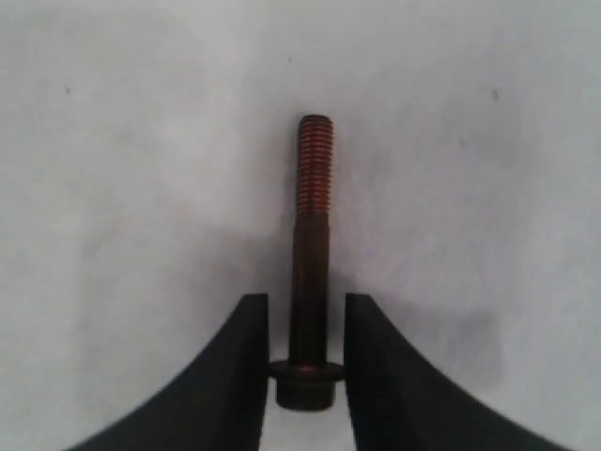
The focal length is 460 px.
Determine whether pixel (27,92) is located at a distance greater than 15 centimeters from the camera. Reply YES or NO.
Answer:
NO
What distance is the bolt seen at (312,254) from the camera at? I need it in centimetres.
Answer:
~11.4 centimeters
From this vantage point, how far off is pixel (458,323)? I need it in centimetres.
Answer:
~12.4 centimeters
What's the depth of pixel (188,166) in this frame? I need it in centimetres.
Answer:
~11.9 centimeters
